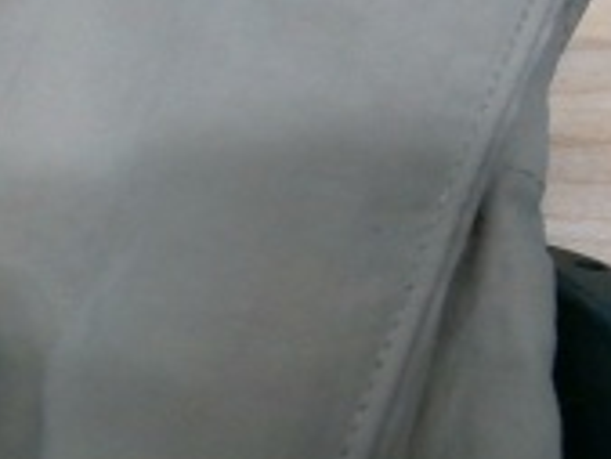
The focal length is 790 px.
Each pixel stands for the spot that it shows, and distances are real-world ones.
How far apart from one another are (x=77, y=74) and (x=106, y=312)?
0.04 meters

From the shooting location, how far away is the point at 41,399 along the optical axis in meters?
0.08

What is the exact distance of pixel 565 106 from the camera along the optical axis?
0.463 feet

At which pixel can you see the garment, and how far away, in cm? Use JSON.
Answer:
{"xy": [225, 236], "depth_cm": 8.0}

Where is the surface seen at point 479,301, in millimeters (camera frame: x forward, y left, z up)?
(76, -15, -7)

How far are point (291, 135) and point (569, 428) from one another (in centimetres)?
4.0

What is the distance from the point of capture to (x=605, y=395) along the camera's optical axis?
0.08 meters

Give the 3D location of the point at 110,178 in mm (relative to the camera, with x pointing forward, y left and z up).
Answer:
(90, 23, 6)

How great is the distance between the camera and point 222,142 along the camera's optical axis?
0.287 ft

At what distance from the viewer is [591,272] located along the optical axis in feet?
0.30

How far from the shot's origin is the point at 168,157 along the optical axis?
8.9 centimetres

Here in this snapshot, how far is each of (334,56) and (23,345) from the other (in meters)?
0.05

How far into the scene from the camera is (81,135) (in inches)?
3.68

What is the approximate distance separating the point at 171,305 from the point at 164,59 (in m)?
0.04

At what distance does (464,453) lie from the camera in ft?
0.23

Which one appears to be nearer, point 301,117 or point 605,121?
point 301,117
